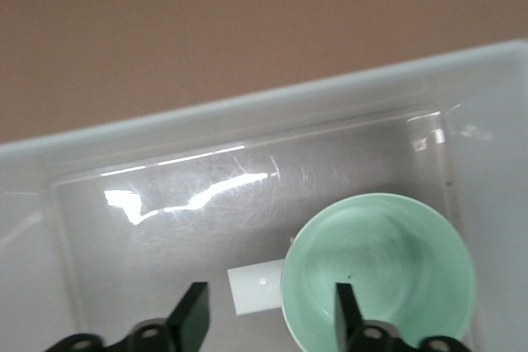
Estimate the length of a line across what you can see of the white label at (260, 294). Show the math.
Actual size ≈ 3.6 cm
Opposite edges: (255, 265), (264, 310)
Size in the image = sqrt((264 - 255)^2 + (310 - 265)^2) = 46 px
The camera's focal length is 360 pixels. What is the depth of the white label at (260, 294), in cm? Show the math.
Distance from the camera = focal length * actual size / size in the image = 360 * 3.6 / 46 = 28.2 cm
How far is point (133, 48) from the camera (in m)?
0.259
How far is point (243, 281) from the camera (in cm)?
26.5
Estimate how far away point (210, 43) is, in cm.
25.8
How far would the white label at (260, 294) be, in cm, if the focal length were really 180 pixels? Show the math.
Distance from the camera = focal length * actual size / size in the image = 180 * 3.6 / 46 = 14.1 cm
